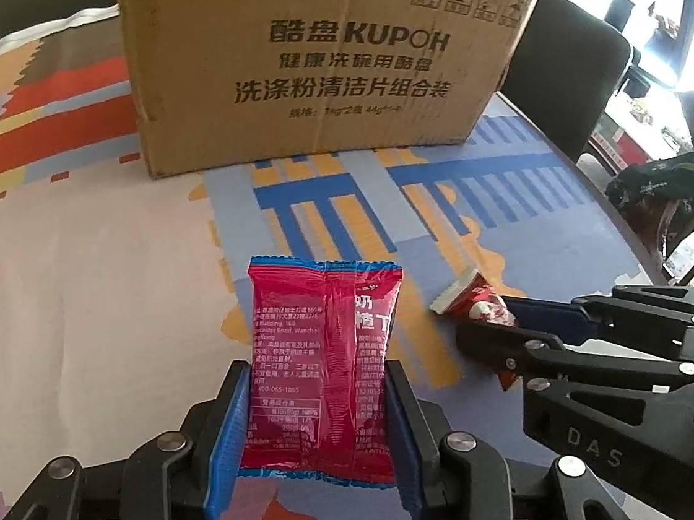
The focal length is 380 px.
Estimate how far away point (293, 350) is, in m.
0.12
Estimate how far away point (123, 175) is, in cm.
20.7
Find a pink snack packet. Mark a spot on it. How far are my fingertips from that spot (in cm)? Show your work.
Where the fingertips would meet: at (314, 374), depth ≈ 13.1 cm
Pink snack packet: at (320, 316), depth ≈ 12.0 cm
Forward = object depth − fingertip depth = 12.0 − 13.1 = -1.1 cm
Right of the fingertips ≈ 0.2 cm
Down from the fingertips ≈ -2.2 cm
Total distance = √(forward² + right² + down²) = √((-1.1)² + 0.2² + (-2.2)²) = 2.5 cm
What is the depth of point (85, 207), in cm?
19.0
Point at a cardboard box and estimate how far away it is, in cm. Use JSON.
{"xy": [280, 31], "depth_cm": 15.1}
